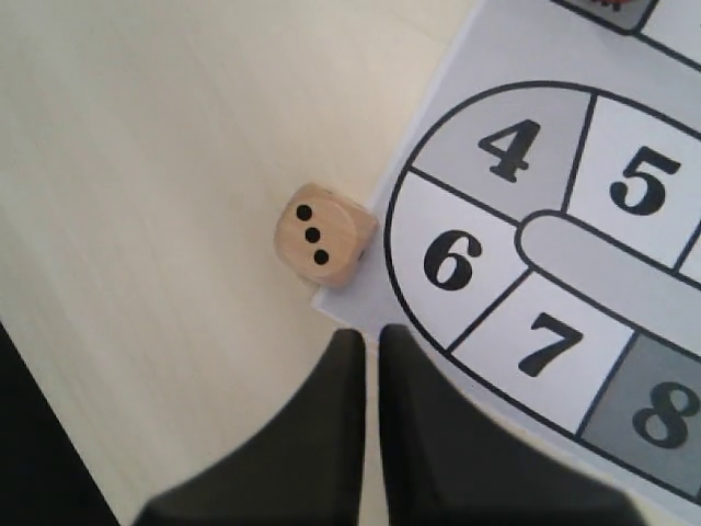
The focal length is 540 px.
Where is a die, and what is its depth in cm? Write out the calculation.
Position in the image: (324, 230)
Edge pixels: (302, 274), (342, 195)
Apparent size = √((342 − 302)² + (274 − 195)²) = 89 px
Physical size ≈ 3.1 cm
Distance = focal length × physical size / apparent size = 540 × 3.1 / 89 = 18.8 cm
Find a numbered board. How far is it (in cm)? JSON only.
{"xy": [537, 252], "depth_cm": 20.2}
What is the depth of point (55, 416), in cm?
23.3
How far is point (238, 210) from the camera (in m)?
0.218
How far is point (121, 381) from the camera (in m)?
0.228
